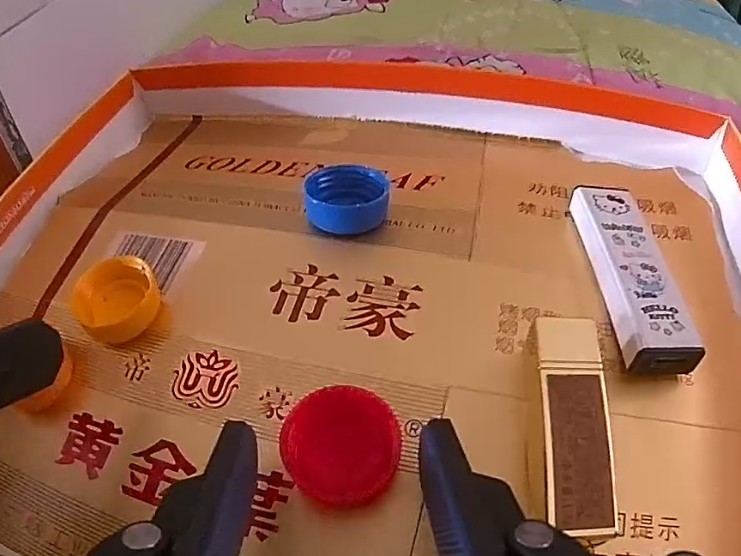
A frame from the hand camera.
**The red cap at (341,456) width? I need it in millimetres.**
It measures about 30 mm.

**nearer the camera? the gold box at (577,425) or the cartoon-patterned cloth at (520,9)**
The gold box is closer to the camera.

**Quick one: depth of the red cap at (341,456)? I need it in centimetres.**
I'd say 12.5 cm.

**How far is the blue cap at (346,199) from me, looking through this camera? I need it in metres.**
Estimated at 0.187 m.

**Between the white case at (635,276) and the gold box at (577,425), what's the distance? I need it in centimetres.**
Straight line: 6.2 cm.

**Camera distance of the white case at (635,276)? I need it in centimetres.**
Maybe 14.8 cm.

